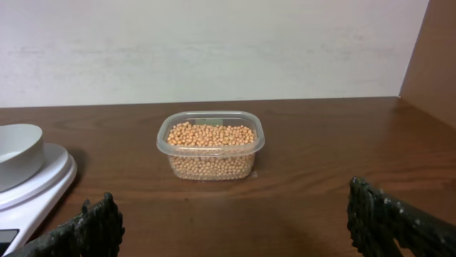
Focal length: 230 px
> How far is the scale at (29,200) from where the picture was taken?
About 29.9 centimeters from the camera.
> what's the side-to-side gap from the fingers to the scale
For the scale: 25.7 centimeters left.
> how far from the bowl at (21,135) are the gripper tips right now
41.4 centimeters.
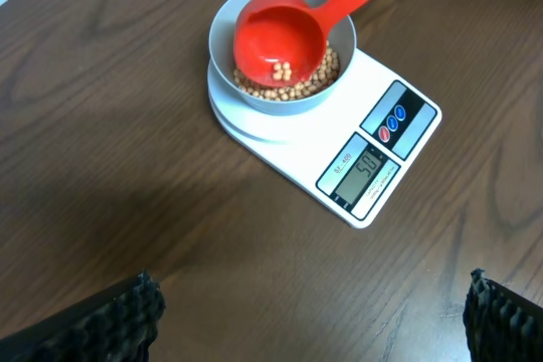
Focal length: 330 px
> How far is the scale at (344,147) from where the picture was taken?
About 30.9 centimeters from the camera.
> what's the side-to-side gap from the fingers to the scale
For the scale: 2.7 centimeters right.
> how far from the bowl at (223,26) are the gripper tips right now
25.6 centimeters.
